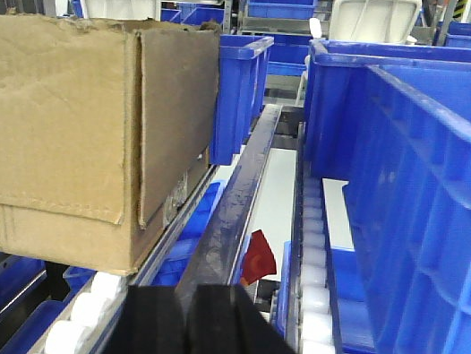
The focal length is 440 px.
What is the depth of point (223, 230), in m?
0.43
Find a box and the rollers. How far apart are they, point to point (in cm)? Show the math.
Box: pixel (32, 131), depth ≈ 33.1 cm
Rollers: pixel (69, 332), depth ≈ 31.4 cm
Offset in the image plane ≈ 14.8 cm
Depth offset = 33.1 - 31.4 = 1.7 cm
Distance = √(offset in the image plane² + depth offset²) = √(14.8² + 1.7²) = 14.9 cm
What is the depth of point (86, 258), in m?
0.37
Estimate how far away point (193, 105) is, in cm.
50.3
